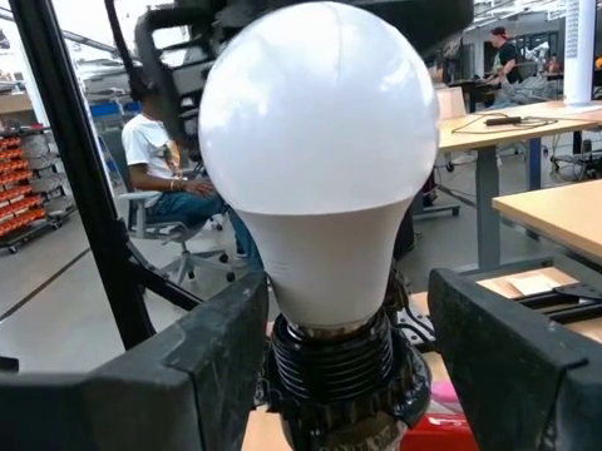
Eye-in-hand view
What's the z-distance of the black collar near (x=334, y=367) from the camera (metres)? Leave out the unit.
0.11
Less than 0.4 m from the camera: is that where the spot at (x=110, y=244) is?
No
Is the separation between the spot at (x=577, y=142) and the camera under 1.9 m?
No
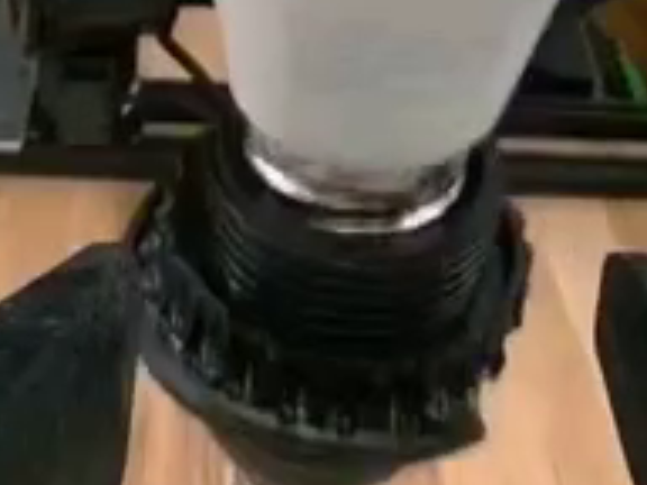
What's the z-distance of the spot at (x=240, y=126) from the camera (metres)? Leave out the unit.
0.12
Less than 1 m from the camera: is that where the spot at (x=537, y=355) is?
Yes
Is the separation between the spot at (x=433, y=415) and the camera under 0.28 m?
Yes
